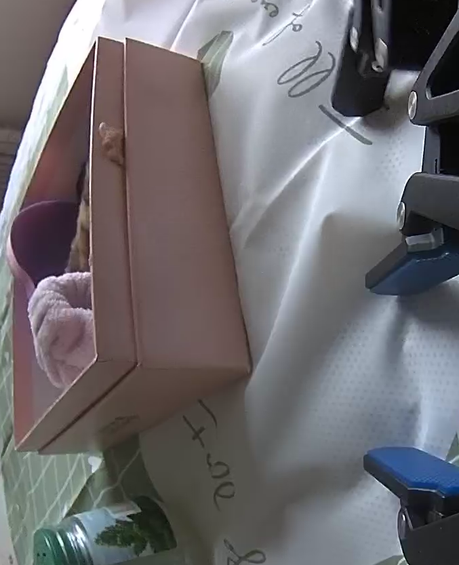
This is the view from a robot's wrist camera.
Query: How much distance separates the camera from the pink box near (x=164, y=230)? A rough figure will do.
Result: ~23 centimeters
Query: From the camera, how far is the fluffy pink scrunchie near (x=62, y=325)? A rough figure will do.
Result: ~25 centimeters
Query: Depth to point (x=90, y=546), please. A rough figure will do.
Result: ~22 centimeters
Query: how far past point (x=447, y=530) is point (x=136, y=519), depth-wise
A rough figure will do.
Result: ~17 centimeters
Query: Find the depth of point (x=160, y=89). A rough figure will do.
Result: ~27 centimeters
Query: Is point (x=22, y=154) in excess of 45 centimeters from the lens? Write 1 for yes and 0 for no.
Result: 1
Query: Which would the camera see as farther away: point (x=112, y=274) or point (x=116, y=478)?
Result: point (x=116, y=478)
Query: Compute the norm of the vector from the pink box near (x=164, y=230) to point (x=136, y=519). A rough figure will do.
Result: ~15 centimeters
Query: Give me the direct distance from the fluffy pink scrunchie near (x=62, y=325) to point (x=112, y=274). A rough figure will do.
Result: ~6 centimeters
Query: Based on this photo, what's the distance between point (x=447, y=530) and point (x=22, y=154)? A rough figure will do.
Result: ~96 centimeters
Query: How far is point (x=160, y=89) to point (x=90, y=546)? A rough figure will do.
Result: ~24 centimeters
